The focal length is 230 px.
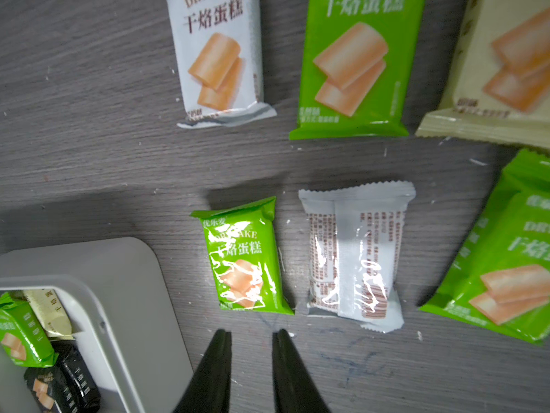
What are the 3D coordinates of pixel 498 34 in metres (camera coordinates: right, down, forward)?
(0.082, -0.059, 0.091)

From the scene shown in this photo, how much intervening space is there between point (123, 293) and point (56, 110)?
134 mm

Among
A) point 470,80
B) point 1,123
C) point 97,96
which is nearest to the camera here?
point 470,80

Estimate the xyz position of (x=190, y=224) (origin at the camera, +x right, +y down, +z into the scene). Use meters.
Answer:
(-0.061, 0.012, 0.161)

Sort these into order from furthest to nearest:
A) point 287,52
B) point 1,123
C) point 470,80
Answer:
point 1,123
point 287,52
point 470,80

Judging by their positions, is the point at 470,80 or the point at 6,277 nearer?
the point at 470,80

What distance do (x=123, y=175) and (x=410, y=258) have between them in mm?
195

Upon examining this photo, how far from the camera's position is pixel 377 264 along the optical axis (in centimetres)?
12.4

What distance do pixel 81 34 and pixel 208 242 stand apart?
147 mm

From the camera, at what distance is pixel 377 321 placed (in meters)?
0.14

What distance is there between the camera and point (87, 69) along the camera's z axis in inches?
5.67

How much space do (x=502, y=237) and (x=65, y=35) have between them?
10.52 inches

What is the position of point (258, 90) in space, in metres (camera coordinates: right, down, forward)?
(-0.008, -0.052, 0.110)

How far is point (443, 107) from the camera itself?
0.10m

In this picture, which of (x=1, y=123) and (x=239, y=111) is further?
(x=1, y=123)

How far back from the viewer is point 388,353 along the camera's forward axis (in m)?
0.16

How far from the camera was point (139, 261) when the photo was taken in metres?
0.16

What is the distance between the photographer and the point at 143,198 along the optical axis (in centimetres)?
16.3

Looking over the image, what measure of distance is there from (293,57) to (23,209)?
261 millimetres

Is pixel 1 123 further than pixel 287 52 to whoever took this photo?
Yes

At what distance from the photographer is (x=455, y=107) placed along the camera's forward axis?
0.323ft

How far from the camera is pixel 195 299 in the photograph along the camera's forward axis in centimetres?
17.9

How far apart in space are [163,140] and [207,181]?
1.52 inches
